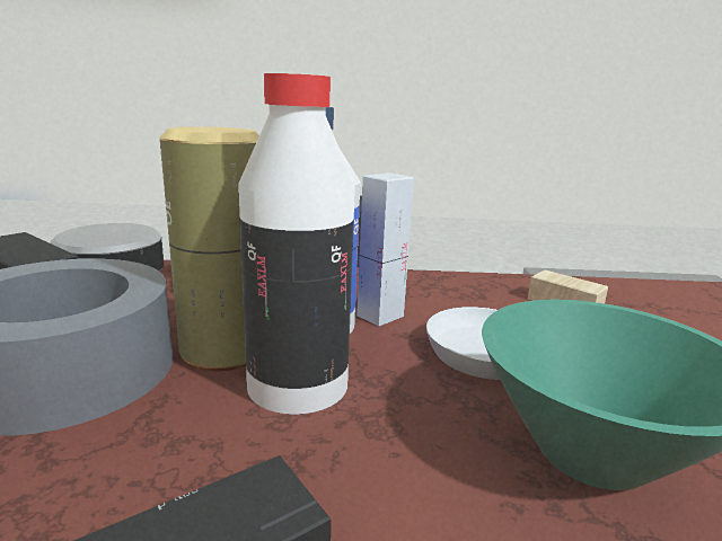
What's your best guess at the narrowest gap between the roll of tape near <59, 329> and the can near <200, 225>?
0.4 centimetres
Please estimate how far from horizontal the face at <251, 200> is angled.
90°
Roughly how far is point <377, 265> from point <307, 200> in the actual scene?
13.0 centimetres
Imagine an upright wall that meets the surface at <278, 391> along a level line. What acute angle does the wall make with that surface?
1°
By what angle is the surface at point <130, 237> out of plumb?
89°
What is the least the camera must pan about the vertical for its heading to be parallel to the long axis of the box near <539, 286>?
48°
